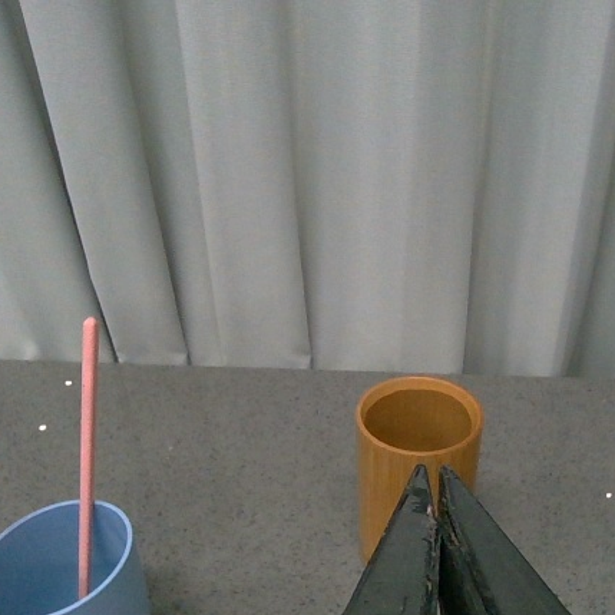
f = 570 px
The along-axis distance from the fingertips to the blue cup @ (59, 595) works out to 140 millimeters.
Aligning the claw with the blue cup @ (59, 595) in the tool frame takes 192 millimeters left and 222 millimeters down.
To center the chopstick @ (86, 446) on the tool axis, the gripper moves 148 millimeters left and 111 millimeters down.
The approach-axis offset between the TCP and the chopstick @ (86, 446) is 142 millimeters.
